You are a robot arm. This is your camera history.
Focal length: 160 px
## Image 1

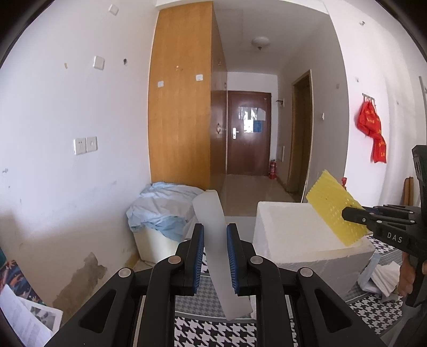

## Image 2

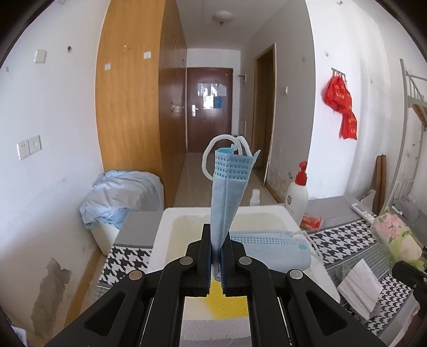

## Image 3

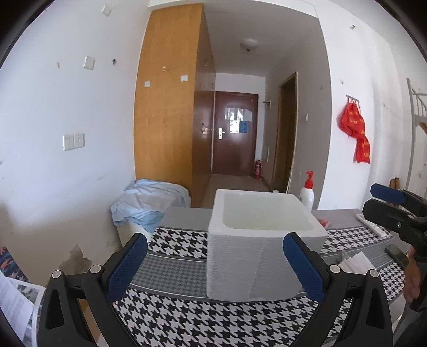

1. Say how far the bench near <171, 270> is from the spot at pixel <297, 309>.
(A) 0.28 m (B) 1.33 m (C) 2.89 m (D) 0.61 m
A
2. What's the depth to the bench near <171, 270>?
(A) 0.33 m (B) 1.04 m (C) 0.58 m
A
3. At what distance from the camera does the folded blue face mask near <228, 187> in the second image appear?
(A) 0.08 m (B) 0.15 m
A
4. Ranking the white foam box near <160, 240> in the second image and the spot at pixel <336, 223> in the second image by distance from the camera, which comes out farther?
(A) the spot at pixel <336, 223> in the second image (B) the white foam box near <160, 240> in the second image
A
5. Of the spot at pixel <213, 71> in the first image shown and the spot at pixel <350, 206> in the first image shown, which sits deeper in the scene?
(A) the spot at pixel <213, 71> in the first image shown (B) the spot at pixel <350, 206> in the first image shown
A
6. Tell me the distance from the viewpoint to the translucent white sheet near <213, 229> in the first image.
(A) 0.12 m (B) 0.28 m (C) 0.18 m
A
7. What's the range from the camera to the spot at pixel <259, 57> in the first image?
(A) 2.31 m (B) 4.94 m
A
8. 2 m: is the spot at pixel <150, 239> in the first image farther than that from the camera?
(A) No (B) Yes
A
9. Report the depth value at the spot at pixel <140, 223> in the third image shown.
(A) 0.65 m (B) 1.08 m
B
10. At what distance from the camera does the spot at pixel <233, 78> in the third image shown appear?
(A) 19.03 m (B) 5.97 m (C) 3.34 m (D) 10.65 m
C
